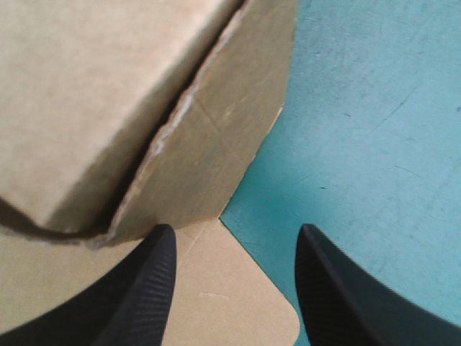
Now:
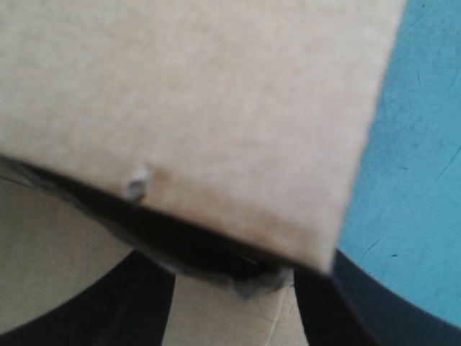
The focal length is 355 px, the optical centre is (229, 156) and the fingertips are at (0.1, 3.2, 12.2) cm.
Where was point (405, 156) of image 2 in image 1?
[351, 104]
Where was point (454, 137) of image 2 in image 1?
[399, 92]
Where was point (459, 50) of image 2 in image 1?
[426, 6]
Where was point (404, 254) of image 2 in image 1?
[331, 188]
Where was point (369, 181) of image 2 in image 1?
[314, 122]
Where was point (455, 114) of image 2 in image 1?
[405, 70]
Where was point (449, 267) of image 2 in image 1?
[367, 203]
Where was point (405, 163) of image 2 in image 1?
[350, 110]
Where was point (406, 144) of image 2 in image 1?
[355, 93]
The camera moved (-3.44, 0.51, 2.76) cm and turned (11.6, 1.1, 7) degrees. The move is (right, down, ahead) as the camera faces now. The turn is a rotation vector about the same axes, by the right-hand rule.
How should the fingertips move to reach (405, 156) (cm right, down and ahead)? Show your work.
Same point in image 1: (351, 104)
Lens distortion: small
With the camera's turn undone = (351, 104) rotated by (-11.6, -1.1, -7) degrees = (339, 162)
Parallax in x = 339 - 405 = -66 px
Pixels from centre = 339 - 229 = 110 px
Depth = (focal length * move right - pixels from centre * move ahead) / parallax = (355 * (-3.44) - 110 * 2.76) / (-66) = (-1221.2 - 303.6) / (-66) = -1524.8 / (-66) = 23.1 cm
Right of the camera ~ 11.2 cm
Down from the camera ~ 0.0 cm
Offset = (right, down, depth) - fingertips = (11.2, 0.0, 23.1) - (0.1, 3.2, 12.2) = (11.1, -3.2, 10.9) cm
Between the fingers? no
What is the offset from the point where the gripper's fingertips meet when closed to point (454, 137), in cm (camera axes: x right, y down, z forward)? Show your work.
Same point in image 1: (399, 92)
Lens distortion: small
With the camera's turn undone = (399, 92) rotated by (-11.6, -1.1, -7) degrees = (383, 145)
Parallax in x = 383 - 454 = -71 px
Pixels from centre = 383 - 229 = 154 px
Depth = (focal length * move right - pixels from centre * move ahead) / parallax = (355 * (-3.44) - 154 * 2.76) / (-71) = (-1221.2 - 425.04) / (-71) = -1646.24 / (-71) = 23.2 cm
Right of the camera = (x - centre x) * depth / focal length = (454 - 229) * 23.2 / 355 = 14.7 cm
Down from the camera = (y - centre y) * depth / focal length = (137 - 156) * 23.2 / 355 = -1.2 cm
Offset = (right, down, depth) - fingertips = (14.7, -1.2, 23.2) - (0.1, 3.2, 12.2) = (14.6, -4.4, 11.0) cm
Between the fingers? no
